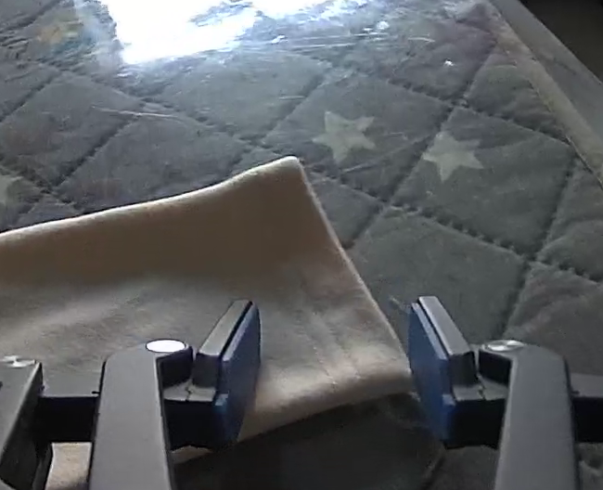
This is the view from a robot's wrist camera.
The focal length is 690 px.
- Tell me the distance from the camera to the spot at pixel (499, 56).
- From the viewpoint of this photo, the spot at pixel (499, 56) is 26.8 centimetres away.
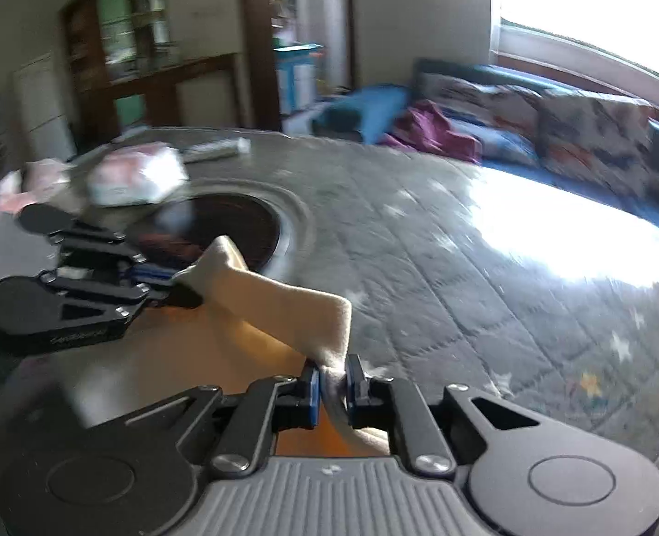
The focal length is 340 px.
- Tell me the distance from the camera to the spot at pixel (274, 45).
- From the viewpoint of this photo, the spot at pixel (274, 45) is 212.7 centimetres away.
